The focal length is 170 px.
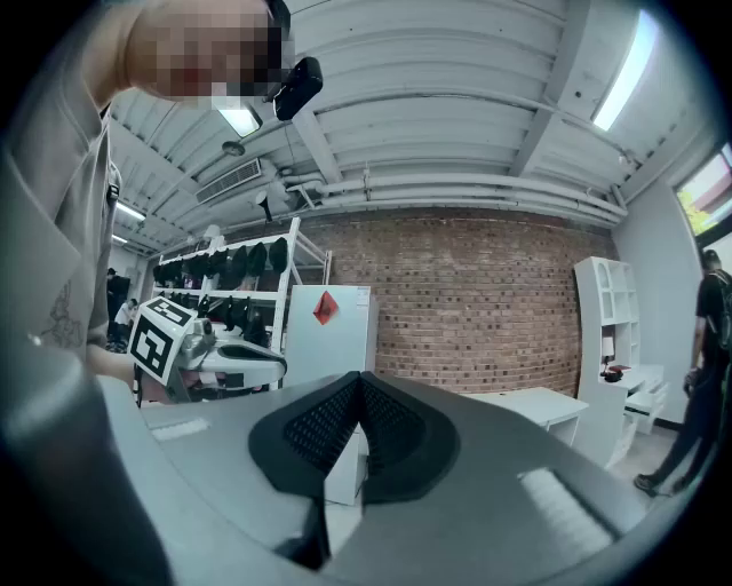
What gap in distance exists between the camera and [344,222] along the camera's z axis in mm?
1840

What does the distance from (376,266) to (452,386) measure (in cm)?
127.3

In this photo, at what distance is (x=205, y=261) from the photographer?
1262 mm

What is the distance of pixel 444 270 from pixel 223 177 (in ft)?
8.080

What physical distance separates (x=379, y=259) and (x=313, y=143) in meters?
1.204

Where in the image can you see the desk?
[538, 406]

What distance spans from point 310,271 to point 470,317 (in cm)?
159.0

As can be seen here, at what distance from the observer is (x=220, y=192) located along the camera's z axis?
150.2 centimetres

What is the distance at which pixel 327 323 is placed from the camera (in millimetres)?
976

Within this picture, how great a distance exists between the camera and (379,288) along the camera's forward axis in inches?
62.44

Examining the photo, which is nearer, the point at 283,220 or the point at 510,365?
the point at 510,365

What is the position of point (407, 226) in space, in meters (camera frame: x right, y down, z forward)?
(0.456, -0.640, 1.657)

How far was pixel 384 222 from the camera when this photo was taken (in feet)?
5.656

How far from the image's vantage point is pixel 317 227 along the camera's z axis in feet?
6.286

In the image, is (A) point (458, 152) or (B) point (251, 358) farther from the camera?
(A) point (458, 152)

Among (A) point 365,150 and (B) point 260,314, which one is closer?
(B) point 260,314

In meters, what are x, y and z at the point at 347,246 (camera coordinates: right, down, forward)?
(-0.161, -0.445, 1.763)

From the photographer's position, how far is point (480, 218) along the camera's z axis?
4.900 ft
